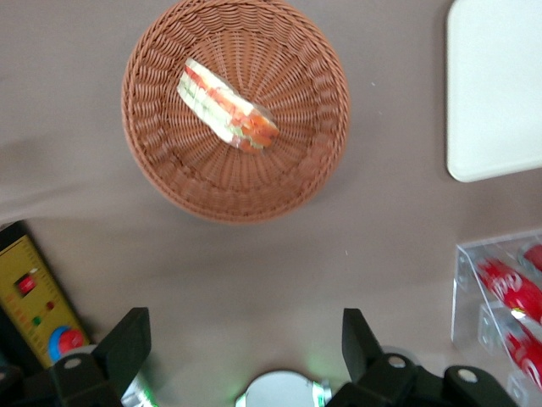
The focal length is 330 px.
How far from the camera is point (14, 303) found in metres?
0.46

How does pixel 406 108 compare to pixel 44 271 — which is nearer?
pixel 406 108

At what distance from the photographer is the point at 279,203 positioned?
0.48m

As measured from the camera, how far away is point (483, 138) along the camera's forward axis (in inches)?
19.85

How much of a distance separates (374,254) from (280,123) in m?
0.28

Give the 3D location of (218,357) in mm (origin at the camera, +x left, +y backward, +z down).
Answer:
(109, -647, 295)

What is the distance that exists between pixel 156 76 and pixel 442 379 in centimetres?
44.4

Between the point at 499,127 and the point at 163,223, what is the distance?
547 mm

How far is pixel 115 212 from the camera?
52.3 centimetres

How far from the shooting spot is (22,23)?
1.380ft

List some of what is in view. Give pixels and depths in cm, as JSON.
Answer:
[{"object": "round reddish-brown basket", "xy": [169, 178], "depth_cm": 46.7}, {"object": "yellow control box", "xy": [34, 297], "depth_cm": 49.8}, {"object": "cream tray", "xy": [495, 84], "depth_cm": 47.5}, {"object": "sandwich", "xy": [227, 108], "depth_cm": 36.6}]

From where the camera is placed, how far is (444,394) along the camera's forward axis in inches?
3.78

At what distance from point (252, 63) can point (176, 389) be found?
2.100 feet

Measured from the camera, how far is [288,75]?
0.45 m

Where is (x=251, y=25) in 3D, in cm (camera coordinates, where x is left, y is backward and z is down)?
(2.7, -41.4, -23.1)

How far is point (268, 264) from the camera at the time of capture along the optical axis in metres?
0.57

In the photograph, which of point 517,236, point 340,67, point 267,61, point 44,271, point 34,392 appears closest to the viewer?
point 34,392

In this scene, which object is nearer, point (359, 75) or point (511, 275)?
point (359, 75)
